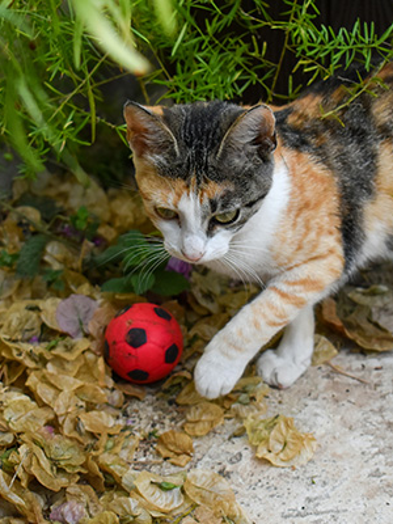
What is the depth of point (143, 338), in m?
0.773
